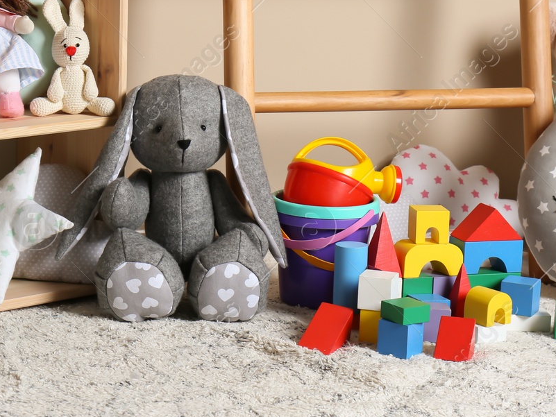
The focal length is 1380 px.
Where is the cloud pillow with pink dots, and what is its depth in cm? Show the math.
Location: (444, 188)
Endpoints: (402, 182), (516, 200)
Apparent span = sqrt((516 - 402)^2 + (200 - 182)^2) = 115 px
True span: about 18.3 cm
Depth = focal length * true span / apparent span = 1380 * 18.3 / 115 = 219.6 cm
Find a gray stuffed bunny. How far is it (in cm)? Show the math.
Location: (180, 206)
Endpoints: (173, 311), (178, 75)
Apparent span = sqrt((178 - 173)^2 + (311 - 75)^2) = 236 px
True span: about 31.7 cm
Depth = focal length * true span / apparent span = 1380 * 31.7 / 236 = 185.4 cm
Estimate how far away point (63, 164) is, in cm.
206.1
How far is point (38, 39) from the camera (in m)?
1.98
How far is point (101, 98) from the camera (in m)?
1.96
